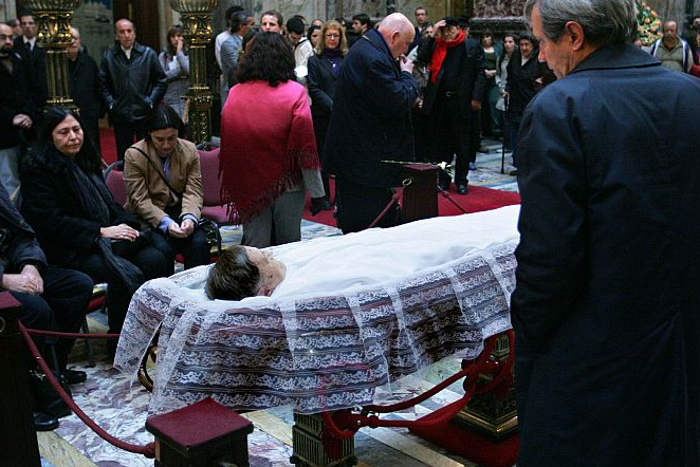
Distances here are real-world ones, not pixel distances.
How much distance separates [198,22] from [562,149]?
531 cm

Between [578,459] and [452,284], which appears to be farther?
[452,284]

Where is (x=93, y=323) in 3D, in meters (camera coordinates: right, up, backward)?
(-1.64, -0.58, -5.73)

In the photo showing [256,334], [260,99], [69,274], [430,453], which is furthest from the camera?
[260,99]

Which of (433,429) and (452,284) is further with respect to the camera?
(433,429)

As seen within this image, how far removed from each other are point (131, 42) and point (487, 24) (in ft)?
19.8

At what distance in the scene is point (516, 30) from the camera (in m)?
12.9

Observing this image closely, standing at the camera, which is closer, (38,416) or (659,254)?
(659,254)

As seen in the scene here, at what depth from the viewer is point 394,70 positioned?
6.02 m

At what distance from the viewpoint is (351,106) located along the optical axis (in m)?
6.12

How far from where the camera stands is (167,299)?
120 inches

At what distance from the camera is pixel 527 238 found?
220cm

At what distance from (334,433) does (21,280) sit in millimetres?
2055

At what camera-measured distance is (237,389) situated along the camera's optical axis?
2.88 m

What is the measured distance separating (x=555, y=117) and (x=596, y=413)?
2.42ft

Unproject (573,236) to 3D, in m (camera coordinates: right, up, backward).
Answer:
(0.53, -0.01, -2.13)

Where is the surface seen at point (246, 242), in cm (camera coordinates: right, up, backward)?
(-70, -6, -610)

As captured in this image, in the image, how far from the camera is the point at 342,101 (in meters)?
6.15

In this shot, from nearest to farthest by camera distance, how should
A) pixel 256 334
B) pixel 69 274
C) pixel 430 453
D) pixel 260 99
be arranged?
pixel 256 334 < pixel 430 453 < pixel 69 274 < pixel 260 99

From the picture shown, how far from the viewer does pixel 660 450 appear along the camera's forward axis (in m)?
2.25

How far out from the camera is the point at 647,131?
2140mm

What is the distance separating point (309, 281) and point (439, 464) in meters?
1.30

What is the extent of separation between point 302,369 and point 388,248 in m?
0.70
